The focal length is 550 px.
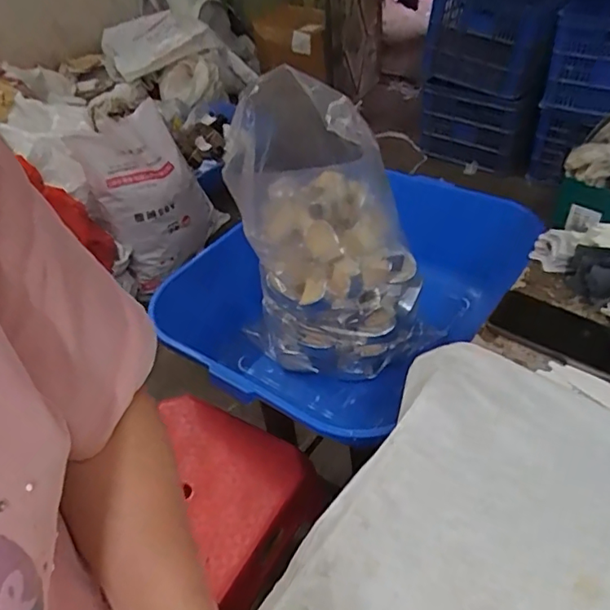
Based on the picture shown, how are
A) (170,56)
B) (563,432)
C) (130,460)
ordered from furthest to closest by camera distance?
(170,56) → (563,432) → (130,460)

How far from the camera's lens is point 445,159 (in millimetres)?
2415

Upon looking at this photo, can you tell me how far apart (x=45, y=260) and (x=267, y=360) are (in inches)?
30.63

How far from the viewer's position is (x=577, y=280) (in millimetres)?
719

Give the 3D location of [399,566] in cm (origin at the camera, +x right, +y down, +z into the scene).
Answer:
(8.3, 23.0, 48.6)

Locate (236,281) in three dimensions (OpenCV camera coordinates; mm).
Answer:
(-135, -46, 1091)

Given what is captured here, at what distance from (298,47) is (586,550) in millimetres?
2593

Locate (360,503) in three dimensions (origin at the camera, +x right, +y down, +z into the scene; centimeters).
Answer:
(5.4, 19.2, 53.5)

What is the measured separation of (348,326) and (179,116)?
1.792m

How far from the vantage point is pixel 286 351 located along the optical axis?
38.75 inches

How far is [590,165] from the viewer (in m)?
0.757

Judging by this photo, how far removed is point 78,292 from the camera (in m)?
0.271

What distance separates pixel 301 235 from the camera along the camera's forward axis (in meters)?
0.817

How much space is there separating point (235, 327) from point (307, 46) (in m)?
1.928

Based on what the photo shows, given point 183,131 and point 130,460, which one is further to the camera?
point 183,131

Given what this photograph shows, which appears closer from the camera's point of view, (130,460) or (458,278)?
(130,460)

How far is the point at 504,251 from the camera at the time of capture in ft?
3.354

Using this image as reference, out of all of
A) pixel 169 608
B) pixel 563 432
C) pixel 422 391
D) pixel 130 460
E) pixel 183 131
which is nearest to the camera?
pixel 169 608

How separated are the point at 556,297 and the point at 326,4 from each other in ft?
6.820

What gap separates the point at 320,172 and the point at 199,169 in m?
1.470

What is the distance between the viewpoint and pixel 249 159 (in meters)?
0.810

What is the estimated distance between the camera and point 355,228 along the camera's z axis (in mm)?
822

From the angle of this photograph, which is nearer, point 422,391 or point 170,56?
point 422,391
